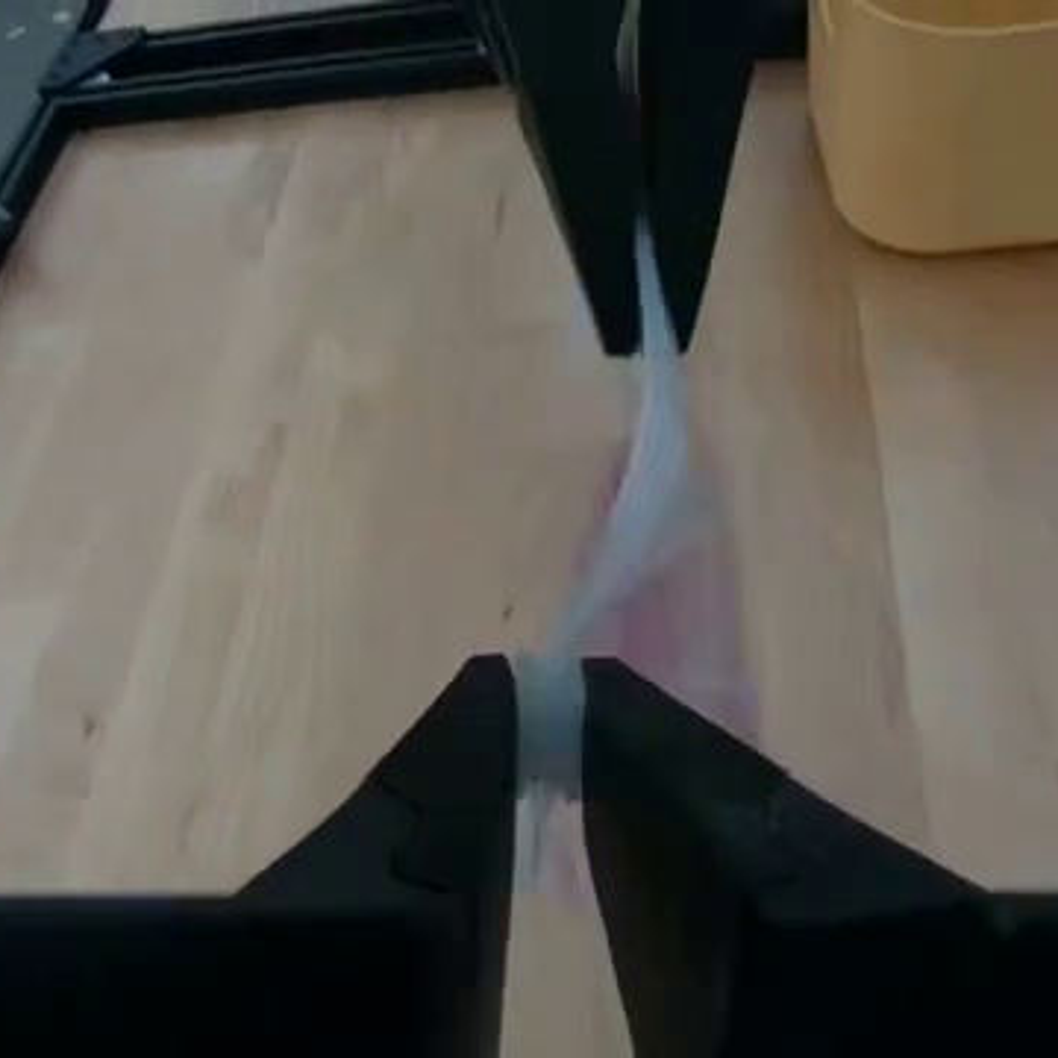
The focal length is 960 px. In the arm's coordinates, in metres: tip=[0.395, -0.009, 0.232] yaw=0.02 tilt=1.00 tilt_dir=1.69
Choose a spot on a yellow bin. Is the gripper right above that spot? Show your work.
Yellow bin: at (1030, 119)
Spot straight below the gripper: (615, 1045)
Error right in the image ~ 0.192 m
Error up in the image ~ 0.296 m
Image right, in the arm's axes = (cos(yaw), sin(yaw)) = (cos(0.02), sin(0.02)) = (1.000, 0.020)
Image up, in the arm's axes = (-sin(yaw), cos(yaw)) = (-0.020, 1.000)
Move = error right * image right + error up * image up = 0.192 * (1.000, 0.020) + 0.296 * (-0.020, 1.000) = (0.186, 0.300) m
Target = tip + move = (0.395, -0.009) + (0.186, 0.300) = (0.581, 0.291) m
Length of the move = sqrt(0.186**2 + 0.300**2) = 0.353 m
Lined up (within 0.02 m)? 0.353 >= 0.02, so no
